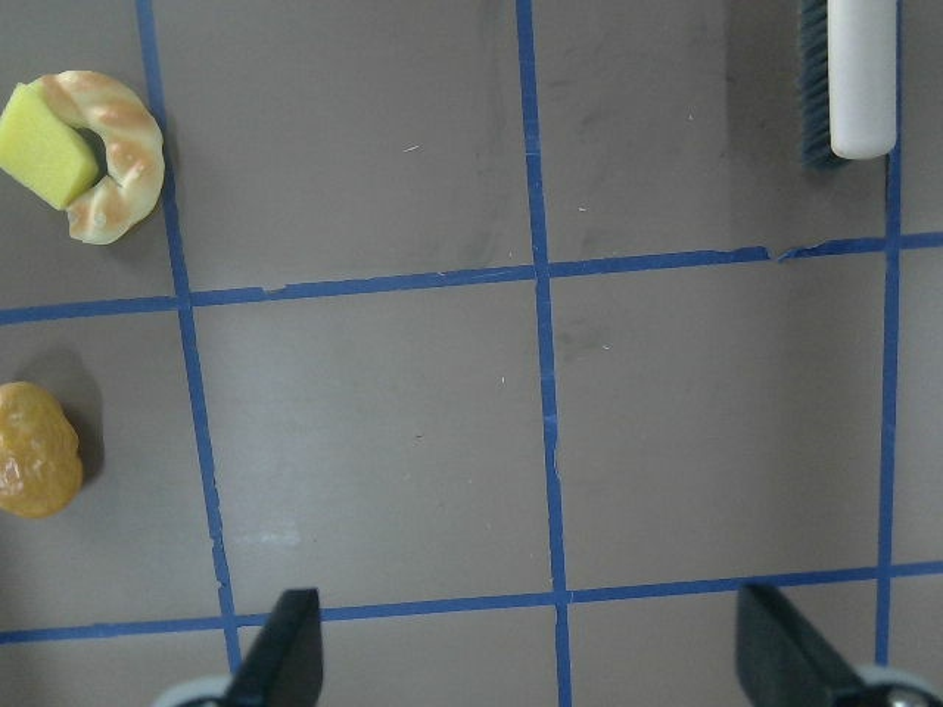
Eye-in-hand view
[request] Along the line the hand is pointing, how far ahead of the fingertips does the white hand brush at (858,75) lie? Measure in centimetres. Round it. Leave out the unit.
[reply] 24
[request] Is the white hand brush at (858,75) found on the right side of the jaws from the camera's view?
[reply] yep
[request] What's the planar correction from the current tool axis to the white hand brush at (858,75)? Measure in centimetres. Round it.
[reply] right by 20, then up by 19
